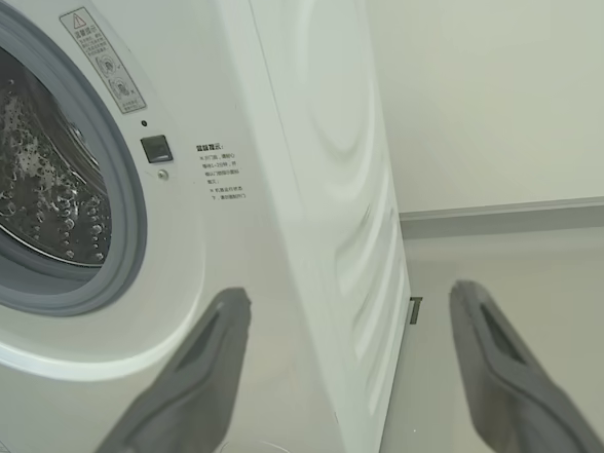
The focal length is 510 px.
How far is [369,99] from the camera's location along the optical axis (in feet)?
2.19

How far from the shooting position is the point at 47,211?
0.60 metres

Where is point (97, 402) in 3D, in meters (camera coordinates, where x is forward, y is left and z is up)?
(0.614, 0.237, -0.205)

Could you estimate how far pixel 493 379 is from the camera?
0.08 m

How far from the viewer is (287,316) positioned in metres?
0.45

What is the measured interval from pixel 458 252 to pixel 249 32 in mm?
794

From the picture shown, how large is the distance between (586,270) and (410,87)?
47.1cm

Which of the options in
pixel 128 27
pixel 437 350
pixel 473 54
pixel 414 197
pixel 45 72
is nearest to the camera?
pixel 128 27

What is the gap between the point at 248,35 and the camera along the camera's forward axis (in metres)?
0.37

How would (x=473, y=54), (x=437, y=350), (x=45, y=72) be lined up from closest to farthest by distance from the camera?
(x=45, y=72)
(x=437, y=350)
(x=473, y=54)

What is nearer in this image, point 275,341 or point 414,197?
point 275,341

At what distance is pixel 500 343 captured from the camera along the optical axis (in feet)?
0.30

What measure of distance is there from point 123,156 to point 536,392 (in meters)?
0.42

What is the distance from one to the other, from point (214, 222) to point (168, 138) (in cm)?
7.6

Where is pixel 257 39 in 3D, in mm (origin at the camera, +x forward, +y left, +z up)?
(383, 32, 138)

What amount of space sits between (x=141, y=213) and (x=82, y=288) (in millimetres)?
133

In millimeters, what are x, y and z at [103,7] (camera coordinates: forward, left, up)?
(362, 135, 149)

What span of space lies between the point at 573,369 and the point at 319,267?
0.47 m

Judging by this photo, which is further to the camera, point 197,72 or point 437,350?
point 437,350

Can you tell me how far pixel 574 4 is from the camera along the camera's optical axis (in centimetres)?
82.1

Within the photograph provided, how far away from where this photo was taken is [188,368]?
0.295 ft

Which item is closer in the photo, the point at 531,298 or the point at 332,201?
the point at 332,201

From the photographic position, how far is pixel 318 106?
0.49m
